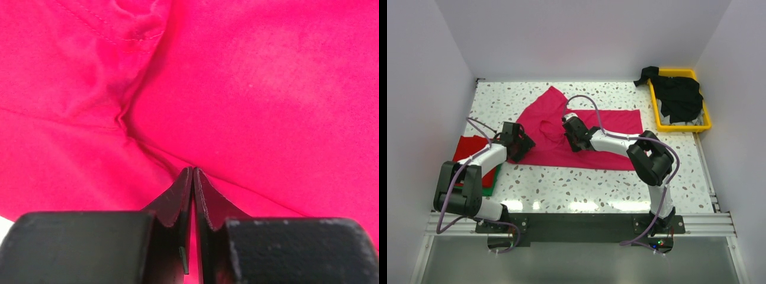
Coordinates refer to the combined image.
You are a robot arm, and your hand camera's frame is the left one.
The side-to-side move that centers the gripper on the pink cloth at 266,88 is 4.6 centimeters right.
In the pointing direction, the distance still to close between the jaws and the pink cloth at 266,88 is 3.7 centimeters.
